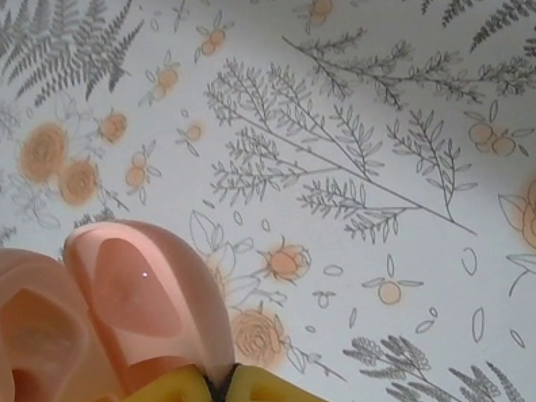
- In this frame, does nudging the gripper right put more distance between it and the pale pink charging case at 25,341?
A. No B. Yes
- B
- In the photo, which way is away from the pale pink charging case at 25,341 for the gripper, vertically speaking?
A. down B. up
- A
